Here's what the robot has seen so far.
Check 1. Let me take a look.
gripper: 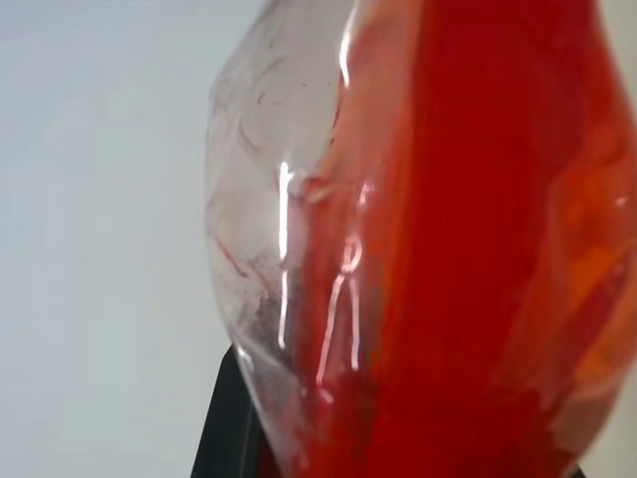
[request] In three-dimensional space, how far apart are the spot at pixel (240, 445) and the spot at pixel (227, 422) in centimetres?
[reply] 0.5
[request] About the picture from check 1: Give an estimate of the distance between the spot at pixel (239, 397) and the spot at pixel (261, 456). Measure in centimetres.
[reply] 1.0
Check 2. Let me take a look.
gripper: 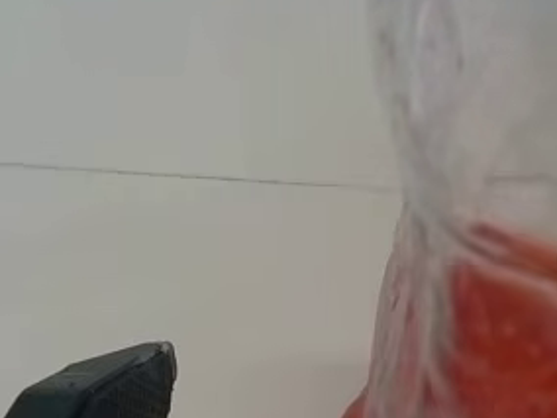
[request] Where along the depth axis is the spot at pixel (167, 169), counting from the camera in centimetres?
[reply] 21.8
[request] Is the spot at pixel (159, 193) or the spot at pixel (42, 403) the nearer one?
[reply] spot at pixel (42, 403)
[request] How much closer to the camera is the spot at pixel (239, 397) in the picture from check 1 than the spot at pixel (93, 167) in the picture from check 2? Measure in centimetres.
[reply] 15.7
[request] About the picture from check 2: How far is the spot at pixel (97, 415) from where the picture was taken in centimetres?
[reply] 7.4
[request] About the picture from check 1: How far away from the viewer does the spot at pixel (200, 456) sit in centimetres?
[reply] 6.0
